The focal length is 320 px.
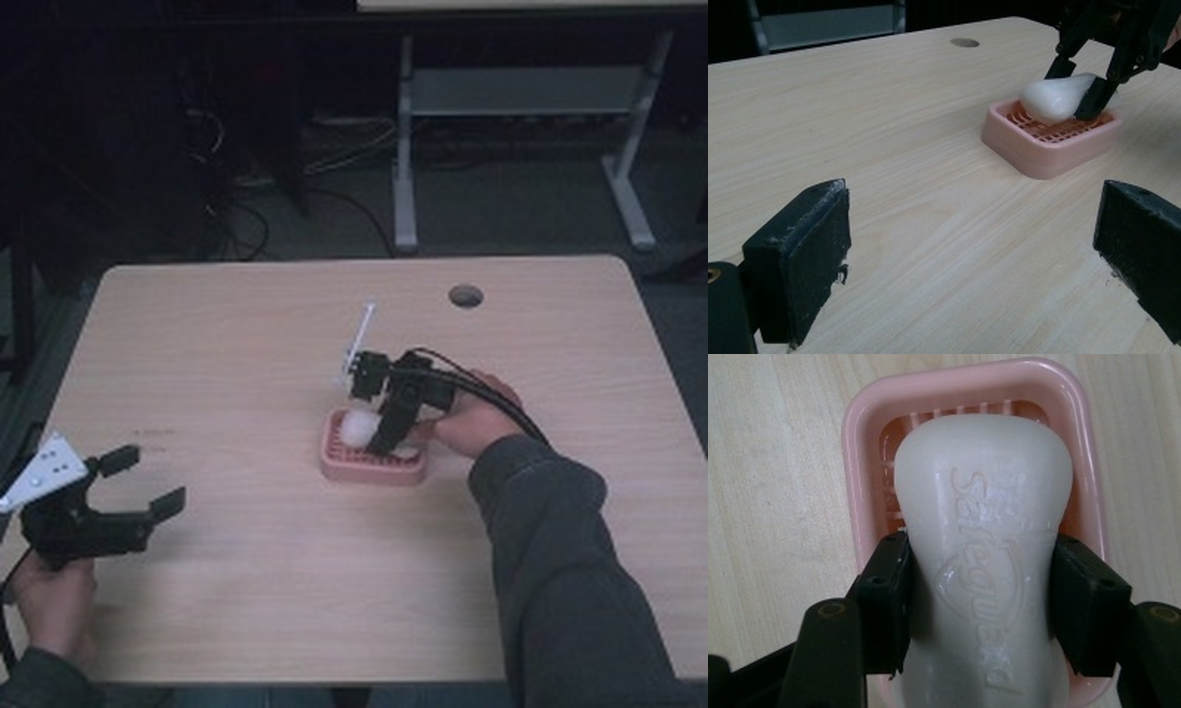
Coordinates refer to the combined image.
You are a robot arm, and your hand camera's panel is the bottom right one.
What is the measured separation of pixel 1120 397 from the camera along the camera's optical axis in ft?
0.460

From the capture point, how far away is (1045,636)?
0.072m

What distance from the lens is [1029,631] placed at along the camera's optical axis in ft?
0.224

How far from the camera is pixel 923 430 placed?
0.076m

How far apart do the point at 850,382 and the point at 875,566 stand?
4.12 inches

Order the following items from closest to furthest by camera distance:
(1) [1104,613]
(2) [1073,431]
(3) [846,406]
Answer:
(1) [1104,613] < (2) [1073,431] < (3) [846,406]

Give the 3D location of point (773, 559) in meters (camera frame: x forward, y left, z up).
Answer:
(0.144, 0.076, -0.013)

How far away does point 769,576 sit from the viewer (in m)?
0.144

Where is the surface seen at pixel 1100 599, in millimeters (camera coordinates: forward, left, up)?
(63, -31, -14)

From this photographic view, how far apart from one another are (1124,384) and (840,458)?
12.9cm

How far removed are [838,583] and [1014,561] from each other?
9.9 cm

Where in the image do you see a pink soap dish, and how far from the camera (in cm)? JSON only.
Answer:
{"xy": [854, 448], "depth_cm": 10.9}

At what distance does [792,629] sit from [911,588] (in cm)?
9.5

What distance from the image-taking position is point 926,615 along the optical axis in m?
0.073

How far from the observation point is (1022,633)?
0.068 m

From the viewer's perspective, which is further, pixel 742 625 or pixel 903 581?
pixel 742 625

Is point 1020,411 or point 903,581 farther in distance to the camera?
point 1020,411

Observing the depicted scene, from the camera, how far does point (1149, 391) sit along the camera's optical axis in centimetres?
14.0
